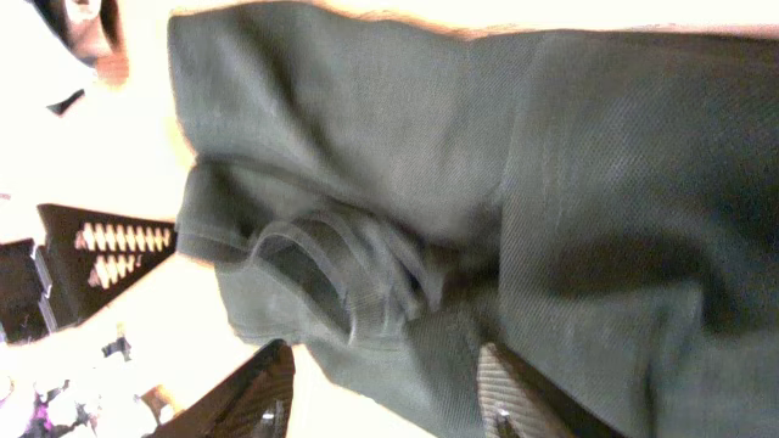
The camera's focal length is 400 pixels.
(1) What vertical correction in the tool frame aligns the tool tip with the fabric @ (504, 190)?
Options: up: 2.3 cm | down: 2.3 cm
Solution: up: 2.3 cm
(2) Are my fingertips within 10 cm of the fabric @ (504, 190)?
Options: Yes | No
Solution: Yes
